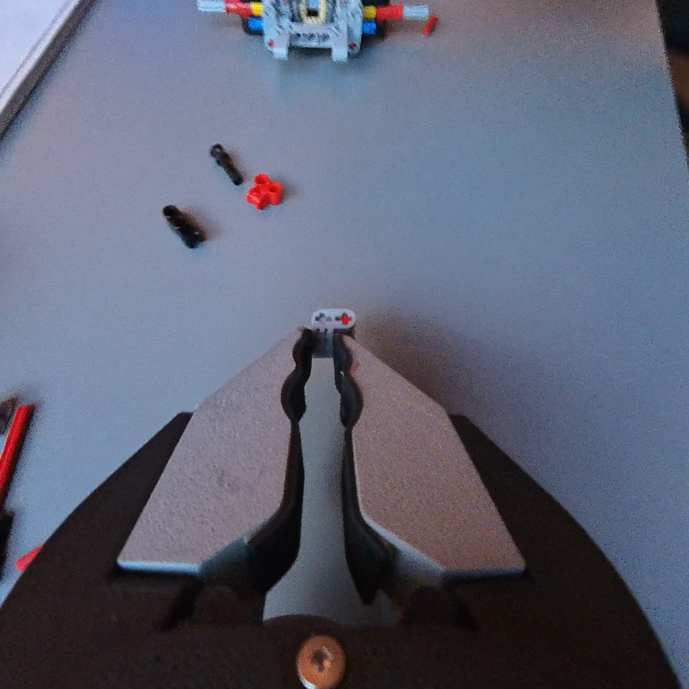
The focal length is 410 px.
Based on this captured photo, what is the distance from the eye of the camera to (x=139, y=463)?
0.079 m

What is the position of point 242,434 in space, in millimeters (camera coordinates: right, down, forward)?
(-23, 20, 87)

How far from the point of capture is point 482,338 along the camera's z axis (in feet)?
0.609

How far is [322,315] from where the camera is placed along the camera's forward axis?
0.483 feet

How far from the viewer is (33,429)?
15.4 cm

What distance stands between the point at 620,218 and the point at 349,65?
6.93 inches

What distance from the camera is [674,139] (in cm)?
24.9

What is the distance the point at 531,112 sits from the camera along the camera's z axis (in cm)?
25.3

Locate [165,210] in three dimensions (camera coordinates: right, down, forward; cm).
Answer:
(-8.5, -6.2, 19.6)

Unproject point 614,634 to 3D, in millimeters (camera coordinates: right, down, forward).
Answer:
(37, 40, 55)

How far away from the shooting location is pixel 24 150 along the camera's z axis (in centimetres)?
21.7

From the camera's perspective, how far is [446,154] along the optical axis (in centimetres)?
23.4

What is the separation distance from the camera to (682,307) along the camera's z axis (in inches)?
7.83
